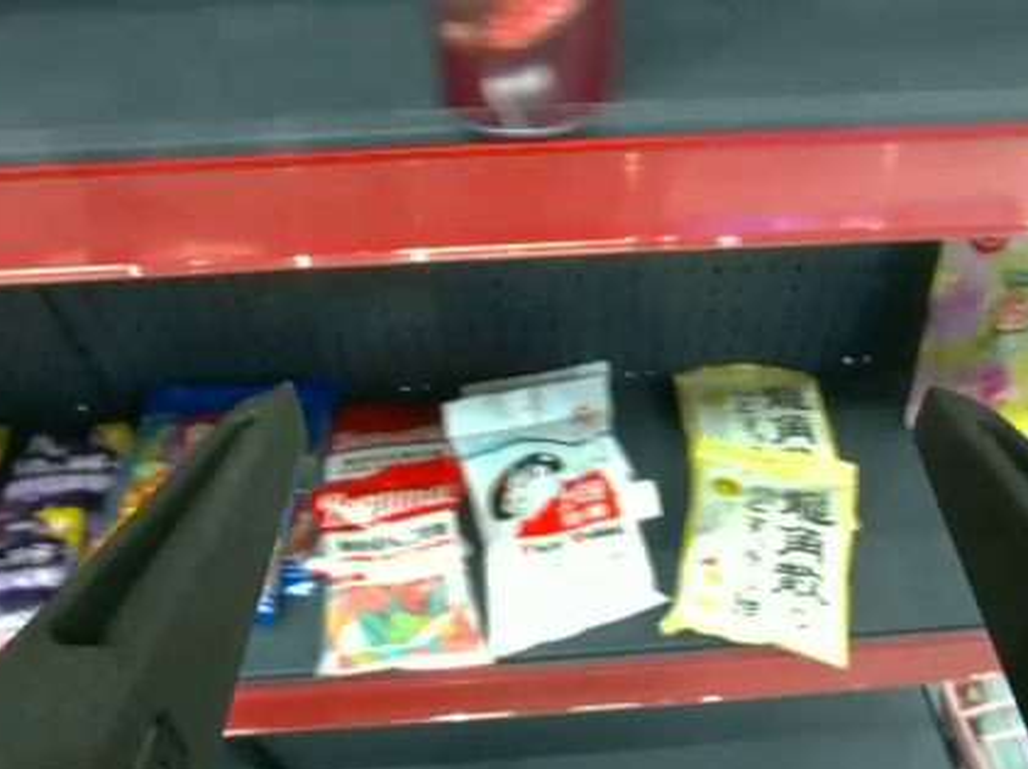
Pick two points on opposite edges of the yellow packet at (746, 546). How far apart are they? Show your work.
Actual span ≈ 12.7 cm
Endpoints: (685, 535), (849, 565)
Apparent span = √((849 − 685)² + (565 − 535)²) = 167 px
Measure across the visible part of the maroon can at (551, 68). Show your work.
Actual span ≈ 6.0 cm
Endpoints: (440, 68), (611, 68)
Apparent span = 611 − 440 = 171 px
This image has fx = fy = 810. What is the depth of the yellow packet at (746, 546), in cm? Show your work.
Distance from the camera = focal length × actual span ÷ apparent span = 810 × 12.7 ÷ 167 = 61.6 cm
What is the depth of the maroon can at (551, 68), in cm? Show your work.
Distance from the camera = focal length × actual span ÷ apparent span = 810 × 6.0 ÷ 171 = 28.4 cm
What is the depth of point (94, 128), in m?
0.292
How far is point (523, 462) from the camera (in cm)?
66.3
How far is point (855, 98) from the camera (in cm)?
29.3
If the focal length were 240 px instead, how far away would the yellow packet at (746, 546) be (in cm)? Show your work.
Distance from the camera = focal length × actual span ÷ apparent span = 240 × 12.7 ÷ 167 = 18.3 cm
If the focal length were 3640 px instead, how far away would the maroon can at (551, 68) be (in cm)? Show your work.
Distance from the camera = focal length × actual span ÷ apparent span = 3640 × 6.0 ÷ 171 = 127.7 cm
